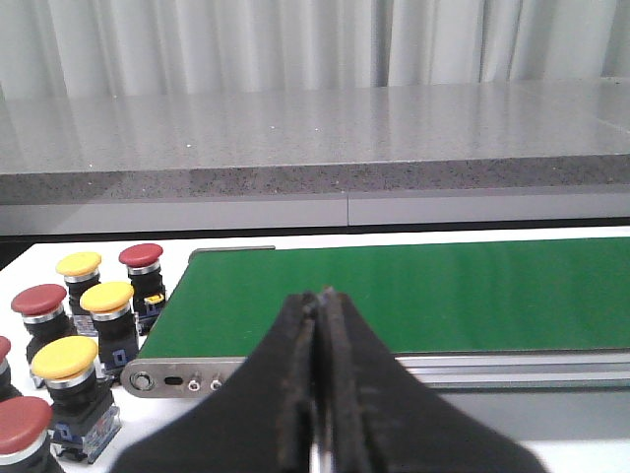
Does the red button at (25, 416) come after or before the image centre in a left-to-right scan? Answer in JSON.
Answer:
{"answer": "before"}
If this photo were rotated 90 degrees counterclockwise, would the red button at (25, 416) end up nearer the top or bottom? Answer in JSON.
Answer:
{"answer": "bottom"}
